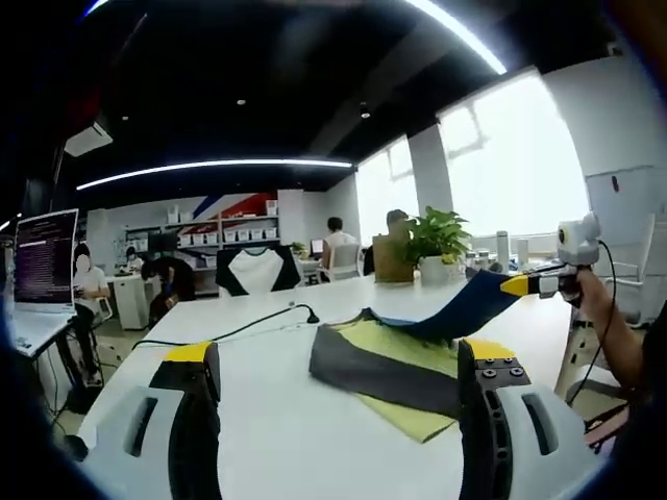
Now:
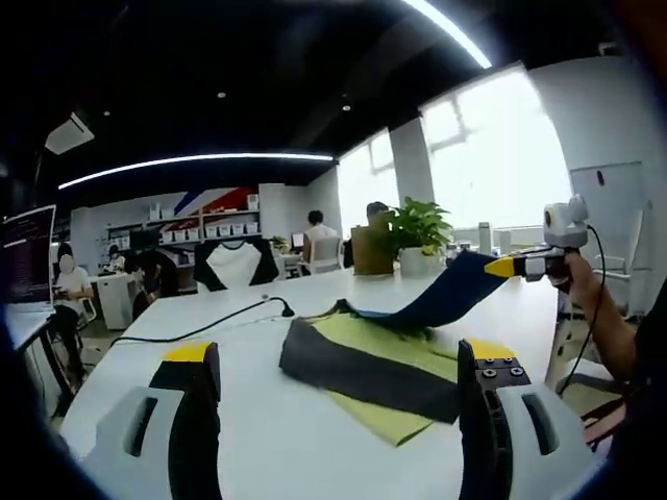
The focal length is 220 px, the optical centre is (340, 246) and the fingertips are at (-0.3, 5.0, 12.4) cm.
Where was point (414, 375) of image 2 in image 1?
[437, 379]
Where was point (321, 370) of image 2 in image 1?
[349, 374]
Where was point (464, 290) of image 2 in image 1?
[482, 305]
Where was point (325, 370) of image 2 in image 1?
[353, 374]
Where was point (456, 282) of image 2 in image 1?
[475, 298]
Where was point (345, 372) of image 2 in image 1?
[372, 376]
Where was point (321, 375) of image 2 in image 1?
[349, 379]
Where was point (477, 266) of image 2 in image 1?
[494, 284]
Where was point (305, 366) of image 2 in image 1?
[333, 370]
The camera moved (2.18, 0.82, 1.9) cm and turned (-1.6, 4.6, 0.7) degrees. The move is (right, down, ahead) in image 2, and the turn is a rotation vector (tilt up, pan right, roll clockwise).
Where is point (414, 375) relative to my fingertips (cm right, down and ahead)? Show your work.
Match in image 1: (437, 379)
Lens distortion: too large to triangulate
Depth ≈ 25.2 cm
Right of the camera ≈ 10.1 cm
Down from the camera ≈ 17.7 cm
Offset = (right, down, depth) − fingertips = (10.1, 17.7, 25.2) − (-0.3, 5.0, 12.4) = (10.4, 12.7, 12.8) cm
Between the fingers? no
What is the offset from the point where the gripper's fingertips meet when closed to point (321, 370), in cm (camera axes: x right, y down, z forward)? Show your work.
Match in image 1: (349, 374)
Lens distortion: too large to triangulate
Depth ≈ 29.3 cm
Right of the camera ≈ -2.9 cm
Down from the camera ≈ 18.7 cm
Offset = (right, down, depth) − fingertips = (-2.9, 18.7, 29.3) − (-0.3, 5.0, 12.4) = (-2.6, 13.7, 16.9) cm
Between the fingers? no
